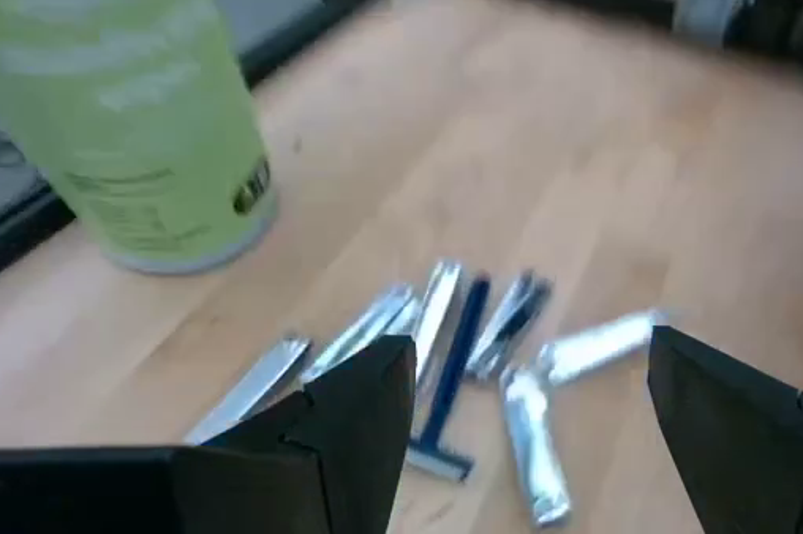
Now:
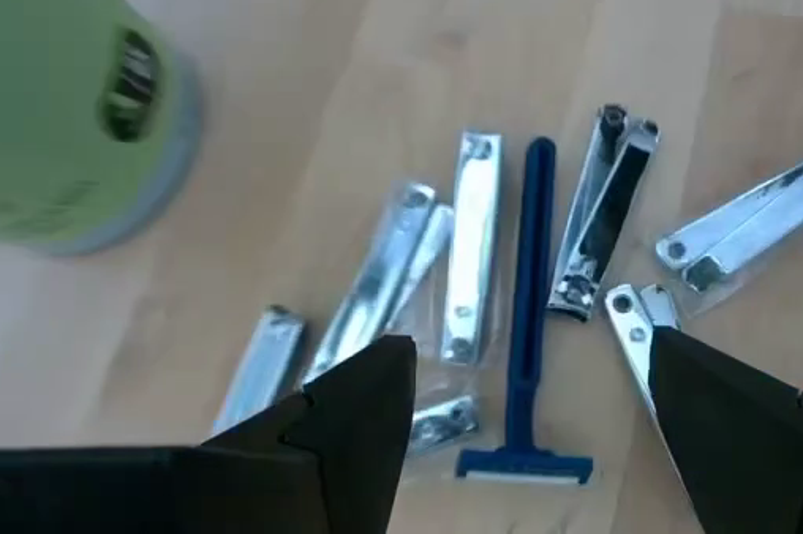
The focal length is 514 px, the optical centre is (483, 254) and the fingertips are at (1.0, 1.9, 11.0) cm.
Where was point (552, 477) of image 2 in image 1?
[448, 466]
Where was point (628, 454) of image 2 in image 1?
[495, 469]
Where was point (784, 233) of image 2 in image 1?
[609, 353]
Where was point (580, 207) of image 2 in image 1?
[499, 316]
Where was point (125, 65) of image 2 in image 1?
[257, 174]
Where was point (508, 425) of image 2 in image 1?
[426, 431]
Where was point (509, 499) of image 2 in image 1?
[414, 481]
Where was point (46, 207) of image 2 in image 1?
[178, 234]
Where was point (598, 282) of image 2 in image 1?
[498, 361]
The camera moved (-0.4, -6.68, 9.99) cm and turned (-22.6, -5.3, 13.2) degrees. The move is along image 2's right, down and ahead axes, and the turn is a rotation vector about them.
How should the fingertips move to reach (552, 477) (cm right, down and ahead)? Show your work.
Match in image 1: (448, 466)
Lens distortion: small
Corrected for the turn = (448, 466) rotated by (22.6, 5.3, -13.2) degrees = (520, 251)
Parallax in y = 251 − 477 = -226 px
Pixels from centre = 251 − 254 = -3 px
Depth = (focal length × move down − pixels from centre × move ahead) / parallax = (514 × (-6.68) − (-3) × 9.99) / (-226) = (-3433.52 − (-29.97)) / (-226) = -3403.55 / (-226) = 15.1 cm
Right of the camera = (x − centre x) × depth / focal length = (552 − 483) × 15.1 / 514 = 2.0 cm
Down from the camera = (y − centre y) × depth / focal length = (477 − 254) × 15.1 / 514 = 6.6 cm
From the fingertips = (right, down, depth) − fingertips = (2.0, 6.6, 15.1) − (1.0, 1.9, 11.0) = (1.0, 4.7, 4.1) cm
Would closing now pinch that exact spot? no
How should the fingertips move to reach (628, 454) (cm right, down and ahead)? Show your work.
Match in image 1: (495, 469)
Lens distortion: small
Corrected for the turn = (495, 469) rotated by (22.6, 5.3, -13.2) degrees = (563, 244)
Parallax in y = 244 − 454 = -210 px
Pixels from centre = 244 − 254 = -10 px
Depth = (focal length × move down − pixels from centre × move ahead) / parallax = (514 × (-6.68) − (-10) × 9.99) / (-210) = (-3433.52 − (-99.9)) / (-210) = -3333.62 / (-210) = 15.9 cm
Right of the camera = (x − centre x) × depth / focal length = (628 − 483) × 15.9 / 514 = 4.5 cm
Down from the camera = (y − centre y) × depth / focal length = (454 − 254) × 15.9 / 514 = 6.2 cm
From the fingertips = (right, down, depth) − fingertips = (4.5, 6.2, 15.9) − (1.0, 1.9, 11.0) = (3.5, 4.3, 4.9) cm
Would closing now pinch that exact spot? no
